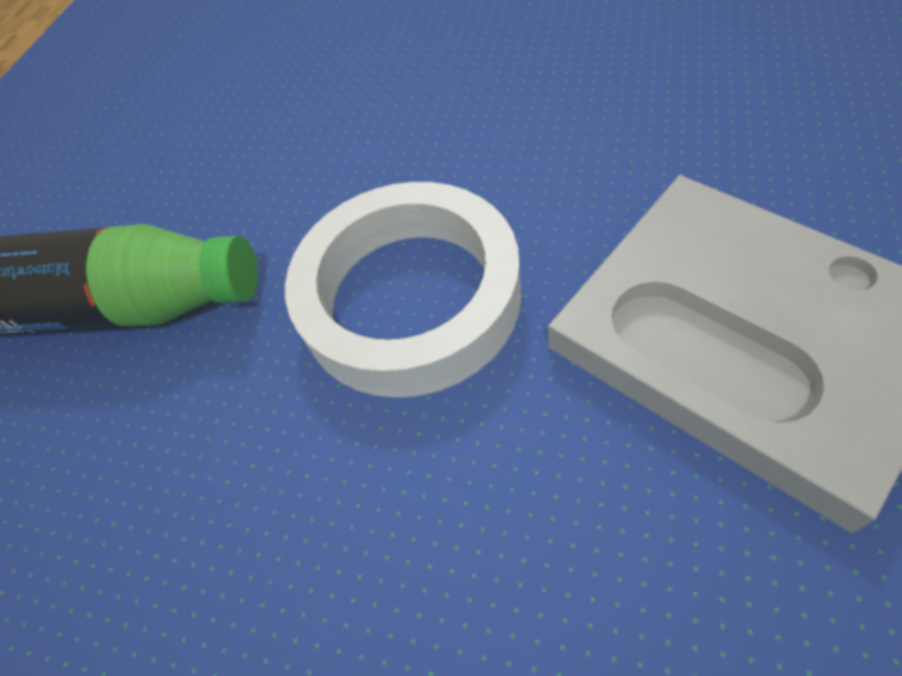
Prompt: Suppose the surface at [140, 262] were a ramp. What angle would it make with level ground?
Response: 31 deg

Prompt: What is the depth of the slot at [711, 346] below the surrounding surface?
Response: 10 millimetres

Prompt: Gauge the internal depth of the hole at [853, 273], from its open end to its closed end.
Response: 6 millimetres

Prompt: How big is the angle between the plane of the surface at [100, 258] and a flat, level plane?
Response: 18 deg

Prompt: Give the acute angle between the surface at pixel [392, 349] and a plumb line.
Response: 90 deg

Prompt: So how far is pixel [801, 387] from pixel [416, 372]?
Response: 146 millimetres

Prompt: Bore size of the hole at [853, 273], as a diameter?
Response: 17 millimetres

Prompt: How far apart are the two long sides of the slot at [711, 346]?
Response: 36 millimetres

